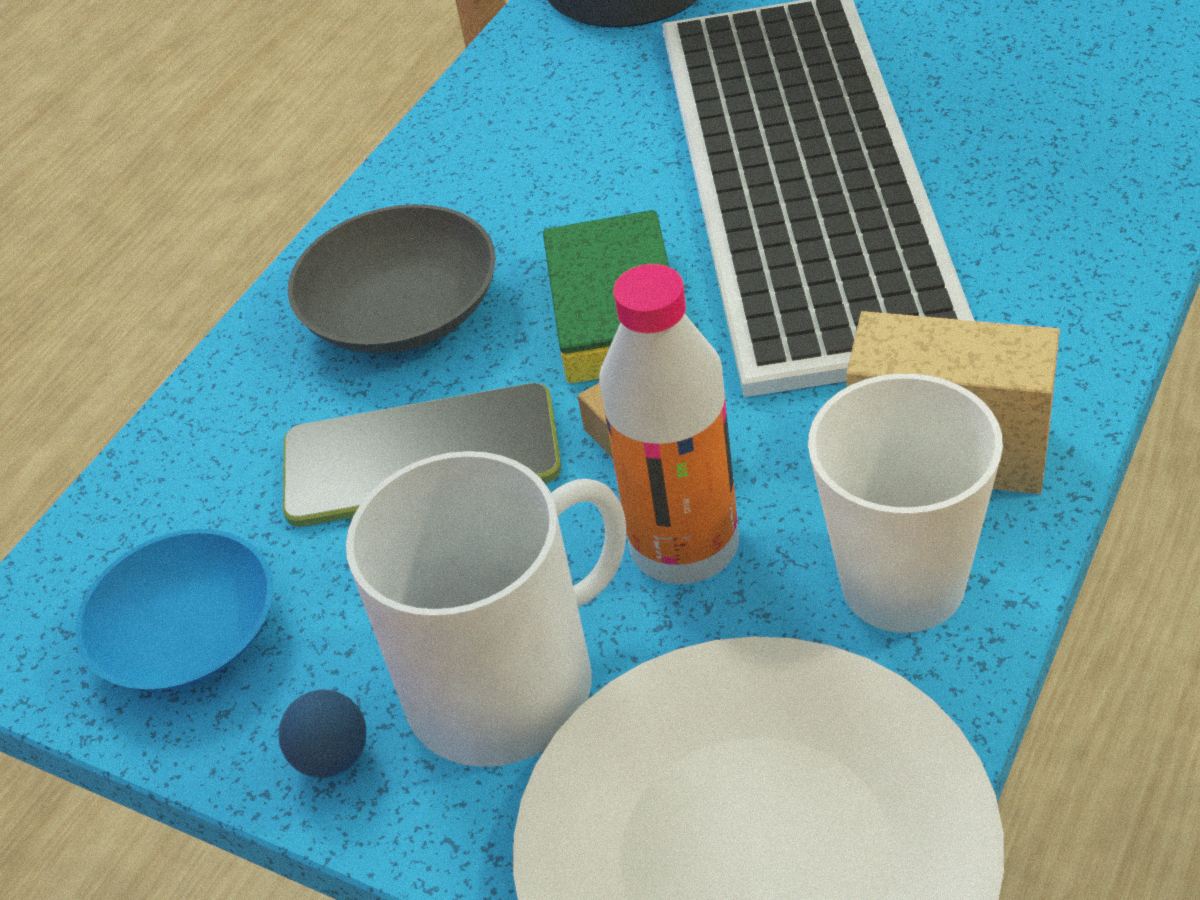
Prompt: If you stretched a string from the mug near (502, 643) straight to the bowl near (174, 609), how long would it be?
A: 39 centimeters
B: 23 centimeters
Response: B

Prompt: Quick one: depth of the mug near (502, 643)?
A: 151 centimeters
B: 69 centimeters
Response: B

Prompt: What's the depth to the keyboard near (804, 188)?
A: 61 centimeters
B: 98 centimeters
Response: B

